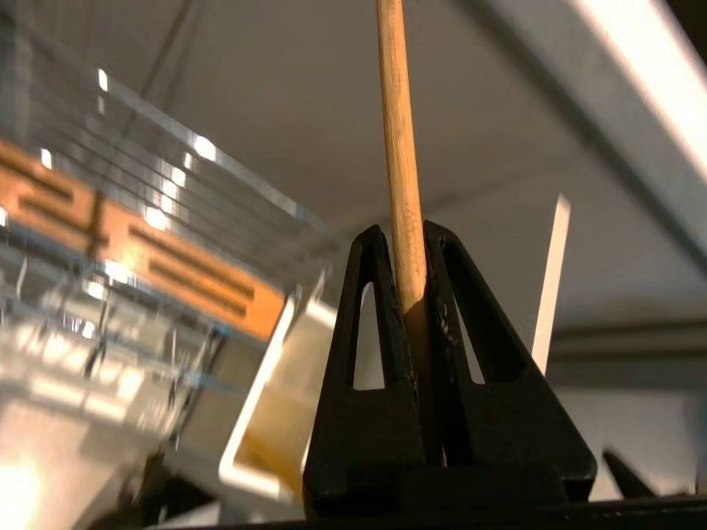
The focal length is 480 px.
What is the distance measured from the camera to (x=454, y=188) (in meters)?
0.51

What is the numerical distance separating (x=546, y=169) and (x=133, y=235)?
36.9 centimetres

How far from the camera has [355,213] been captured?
0.60 meters

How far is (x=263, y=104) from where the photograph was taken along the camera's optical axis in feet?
1.53

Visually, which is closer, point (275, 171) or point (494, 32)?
point (494, 32)

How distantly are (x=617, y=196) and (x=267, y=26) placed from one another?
35.5cm

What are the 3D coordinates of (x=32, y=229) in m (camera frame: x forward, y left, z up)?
(0.371, 0.241, 0.027)

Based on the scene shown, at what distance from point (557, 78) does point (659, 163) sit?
0.13 meters

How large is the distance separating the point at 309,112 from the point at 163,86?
0.15m

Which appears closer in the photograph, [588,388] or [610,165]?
[610,165]

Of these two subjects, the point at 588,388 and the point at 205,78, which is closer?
the point at 205,78

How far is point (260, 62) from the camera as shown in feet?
1.39

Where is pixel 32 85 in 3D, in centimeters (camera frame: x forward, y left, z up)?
(44.6, 28.9, 16.2)

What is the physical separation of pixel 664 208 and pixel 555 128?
6.10 inches

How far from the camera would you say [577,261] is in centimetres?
56.7

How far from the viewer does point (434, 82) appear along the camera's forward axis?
391 millimetres

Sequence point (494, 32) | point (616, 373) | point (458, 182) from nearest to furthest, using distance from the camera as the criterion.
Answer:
point (494, 32)
point (458, 182)
point (616, 373)

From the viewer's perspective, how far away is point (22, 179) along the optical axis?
0.36m

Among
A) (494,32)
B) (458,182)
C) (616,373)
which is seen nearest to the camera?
(494,32)

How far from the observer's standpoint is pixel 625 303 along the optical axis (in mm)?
625

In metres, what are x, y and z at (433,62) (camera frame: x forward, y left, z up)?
(0.376, -0.063, 0.159)

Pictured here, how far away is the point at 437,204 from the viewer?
54.0 cm

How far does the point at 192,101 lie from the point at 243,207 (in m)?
0.17
